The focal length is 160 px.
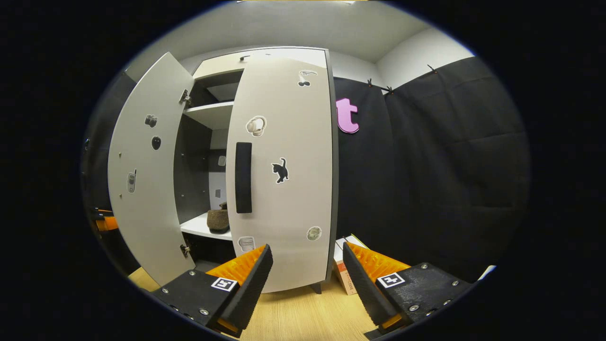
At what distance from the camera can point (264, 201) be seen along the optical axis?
33.3 cm

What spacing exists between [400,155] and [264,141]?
0.996m

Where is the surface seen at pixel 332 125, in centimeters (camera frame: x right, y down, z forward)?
(7.8, -14.8, 38.1)

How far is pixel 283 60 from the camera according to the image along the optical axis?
1.106 feet

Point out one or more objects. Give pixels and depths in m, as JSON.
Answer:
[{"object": "brown fuzzy shoe", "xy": [218, 220], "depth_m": 0.386}]

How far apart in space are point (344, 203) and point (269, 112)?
738 mm

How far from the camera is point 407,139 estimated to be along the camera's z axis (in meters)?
0.896

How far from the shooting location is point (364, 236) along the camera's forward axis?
0.879 meters

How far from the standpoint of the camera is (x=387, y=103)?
1.005m

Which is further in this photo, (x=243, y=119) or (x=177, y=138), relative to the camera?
(x=177, y=138)

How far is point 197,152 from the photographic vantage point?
1.766ft

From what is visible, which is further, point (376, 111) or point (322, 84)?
point (376, 111)

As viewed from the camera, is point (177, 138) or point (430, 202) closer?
point (177, 138)

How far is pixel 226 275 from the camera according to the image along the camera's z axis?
78mm

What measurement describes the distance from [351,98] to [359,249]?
3.670ft

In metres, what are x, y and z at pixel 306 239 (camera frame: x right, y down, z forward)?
(0.008, 0.194, 0.363)

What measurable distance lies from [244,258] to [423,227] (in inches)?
42.64

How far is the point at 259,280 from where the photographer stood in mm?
94
